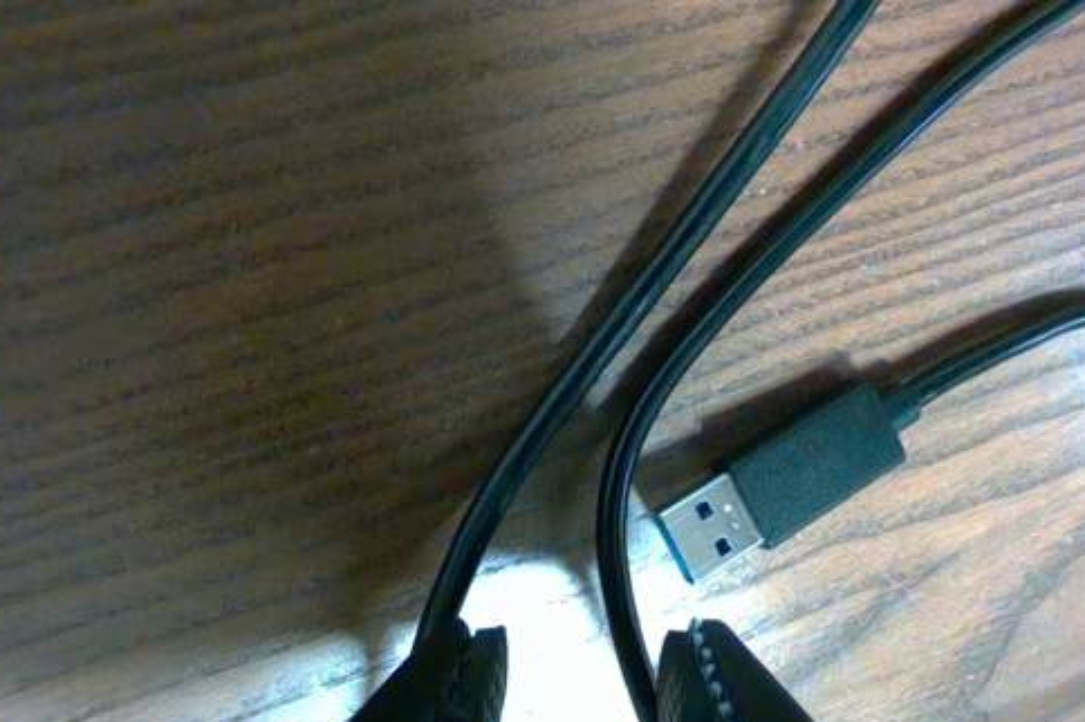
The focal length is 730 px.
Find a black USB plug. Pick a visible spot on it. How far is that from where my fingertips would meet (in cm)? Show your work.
Where the fingertips would meet: at (577, 662), depth ≈ 9.5 cm
Black USB plug: at (835, 449), depth ≈ 11.1 cm
Forward = object depth - fingertip depth = 11.1 - 9.5 = 1.6 cm
Right of the fingertips ≈ 3.9 cm
Down from the fingertips ≈ -2.7 cm
Total distance = √(forward² + right² + down²) = √(1.6² + 3.9² + (-2.7)²) = 5.0 cm
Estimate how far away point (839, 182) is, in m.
0.106
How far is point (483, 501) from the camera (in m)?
0.100
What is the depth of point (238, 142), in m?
0.082
